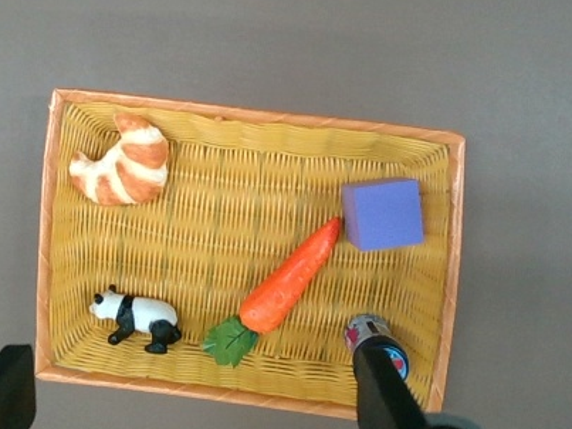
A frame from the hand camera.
Prompt: How far must the arm move sideways so the gripper is aligned with the panda?
Response: I'd say 0.070 metres to the left.

Prompt: Calculate the end-effector-frame translation, excluding approach, that aligns the gripper with the tray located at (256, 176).
Response: I'd say 0.037 metres to the right and 0.021 metres up.

Prompt: For alignment with the croissant, how should the TCP move sideways and vertically in the tool frame?
Response: Go 0.087 metres to the left and 0.025 metres up.

